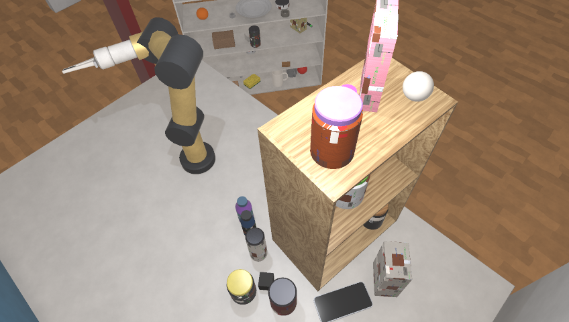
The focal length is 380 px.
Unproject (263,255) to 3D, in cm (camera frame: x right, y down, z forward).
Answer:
(-6.1, 27.5, 110.3)

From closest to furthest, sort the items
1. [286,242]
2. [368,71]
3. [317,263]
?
[368,71] < [317,263] < [286,242]

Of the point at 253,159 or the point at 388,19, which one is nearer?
the point at 388,19

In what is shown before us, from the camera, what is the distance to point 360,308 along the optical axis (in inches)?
40.99

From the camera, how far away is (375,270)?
3.518ft

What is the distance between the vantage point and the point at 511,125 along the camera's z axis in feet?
8.221

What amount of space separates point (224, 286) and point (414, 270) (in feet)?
1.808

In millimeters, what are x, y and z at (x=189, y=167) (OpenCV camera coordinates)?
(-320, 21, 1280)

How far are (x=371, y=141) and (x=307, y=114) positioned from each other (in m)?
0.132

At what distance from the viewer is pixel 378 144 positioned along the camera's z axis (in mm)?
688

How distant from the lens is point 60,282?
110.9 cm

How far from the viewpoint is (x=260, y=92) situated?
271.7 cm

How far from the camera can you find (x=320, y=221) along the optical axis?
72.6 centimetres

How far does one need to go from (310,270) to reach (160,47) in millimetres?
698

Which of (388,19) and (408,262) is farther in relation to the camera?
(408,262)

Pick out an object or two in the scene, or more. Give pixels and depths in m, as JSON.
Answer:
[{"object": "phone", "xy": [343, 302], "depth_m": 1.051}, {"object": "can", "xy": [282, 296], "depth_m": 0.965}, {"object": "cube", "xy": [265, 280], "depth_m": 1.059}]

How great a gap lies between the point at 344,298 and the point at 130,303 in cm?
60.1

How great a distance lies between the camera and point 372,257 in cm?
112.7
